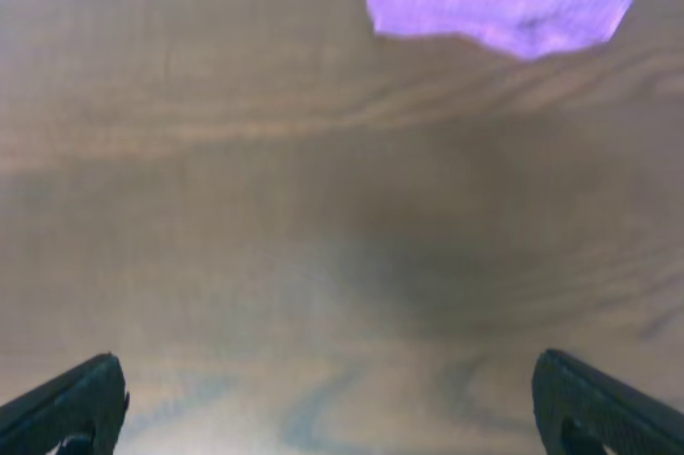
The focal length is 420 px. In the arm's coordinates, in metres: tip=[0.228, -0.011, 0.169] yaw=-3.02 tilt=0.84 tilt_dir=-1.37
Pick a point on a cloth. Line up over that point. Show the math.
Cloth: at (530, 27)
Spot straight below the gripper: (345, 404)
Gap right in the picture ≈ 0.155 m
Gap up in the picture ≈ 0.286 m
Picture right, in the arm's axes = (cos(yaw), sin(yaw)) = (cos(-3.02), sin(-3.02)) = (-0.993, -0.121)
Picture up, in the arm's axes = (-sin(yaw), cos(yaw)) = (0.121, -0.993)
Move = gap right * picture right + gap up * picture up = 0.155 * (-0.993, -0.121) + 0.286 * (0.121, -0.993) = (-0.119, -0.303) m
Target = tip + move = (0.228, -0.011) + (-0.119, -0.303) = (0.109, -0.314) m
Length of the move = sqrt((-0.119)^2 + (-0.303)^2) = 0.326 m
Lined up before moving (within 0.02 m)? 0.326 >= 0.02, so no
